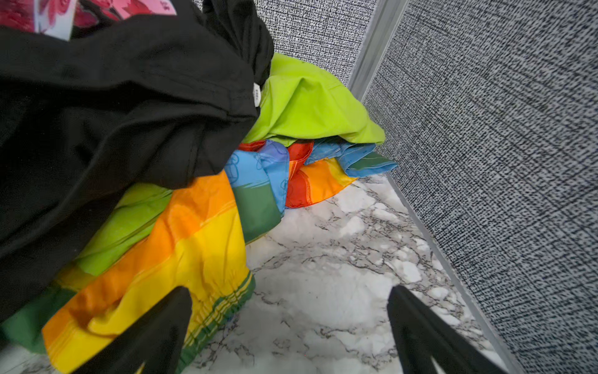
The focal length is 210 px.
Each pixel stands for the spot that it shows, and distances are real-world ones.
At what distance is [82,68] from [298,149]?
0.172 metres

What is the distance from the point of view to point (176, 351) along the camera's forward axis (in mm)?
82

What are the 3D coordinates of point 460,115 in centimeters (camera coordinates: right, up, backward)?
(24.0, 8.4, -29.3)

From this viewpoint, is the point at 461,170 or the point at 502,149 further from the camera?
the point at 461,170

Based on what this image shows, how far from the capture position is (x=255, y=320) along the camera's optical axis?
0.166 meters

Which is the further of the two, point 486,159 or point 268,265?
point 486,159

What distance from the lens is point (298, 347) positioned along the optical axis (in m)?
0.160

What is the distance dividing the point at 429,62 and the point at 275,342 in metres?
0.415

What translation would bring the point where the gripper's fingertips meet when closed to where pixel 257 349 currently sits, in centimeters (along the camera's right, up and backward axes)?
(-2.4, -6.7, -6.0)

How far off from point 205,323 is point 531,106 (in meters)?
0.367

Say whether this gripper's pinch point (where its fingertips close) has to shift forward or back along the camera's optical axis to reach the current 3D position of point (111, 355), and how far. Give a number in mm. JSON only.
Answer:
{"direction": "back", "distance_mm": 36}

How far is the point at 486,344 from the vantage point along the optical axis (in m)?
0.191

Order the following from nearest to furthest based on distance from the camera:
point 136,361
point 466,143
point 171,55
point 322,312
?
1. point 136,361
2. point 171,55
3. point 322,312
4. point 466,143

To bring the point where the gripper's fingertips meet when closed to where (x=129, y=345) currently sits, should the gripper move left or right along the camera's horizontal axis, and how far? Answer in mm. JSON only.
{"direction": "left", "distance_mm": 46}

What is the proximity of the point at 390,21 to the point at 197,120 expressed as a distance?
430mm

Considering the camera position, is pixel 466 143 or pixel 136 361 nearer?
pixel 136 361

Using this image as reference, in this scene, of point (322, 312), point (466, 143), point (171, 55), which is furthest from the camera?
point (466, 143)

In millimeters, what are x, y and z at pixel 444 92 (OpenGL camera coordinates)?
(232, 122, -314)

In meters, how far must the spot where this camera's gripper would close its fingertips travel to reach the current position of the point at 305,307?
0.101

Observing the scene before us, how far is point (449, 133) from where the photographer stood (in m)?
0.308

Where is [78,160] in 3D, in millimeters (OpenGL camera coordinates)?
(-109, 9, -107)

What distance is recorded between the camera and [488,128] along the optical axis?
0.864 feet

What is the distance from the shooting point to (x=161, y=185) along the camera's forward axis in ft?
0.491

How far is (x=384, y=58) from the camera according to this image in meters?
0.426

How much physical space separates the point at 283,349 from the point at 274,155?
0.145 m

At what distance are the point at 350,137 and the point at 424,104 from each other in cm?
19.9

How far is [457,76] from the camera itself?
0.296m
